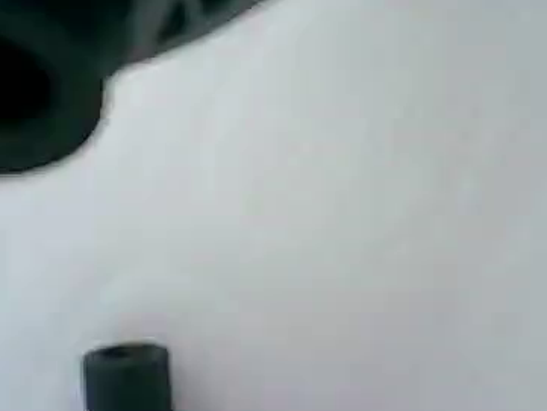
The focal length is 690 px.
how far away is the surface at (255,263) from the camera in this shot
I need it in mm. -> 325 mm
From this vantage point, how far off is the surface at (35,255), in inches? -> 12.5 in
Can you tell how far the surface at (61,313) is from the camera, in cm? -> 31.1 cm
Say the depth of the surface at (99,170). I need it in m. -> 0.333 m
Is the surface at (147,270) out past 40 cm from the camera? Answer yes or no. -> no
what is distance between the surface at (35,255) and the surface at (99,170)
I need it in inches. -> 2.0 in
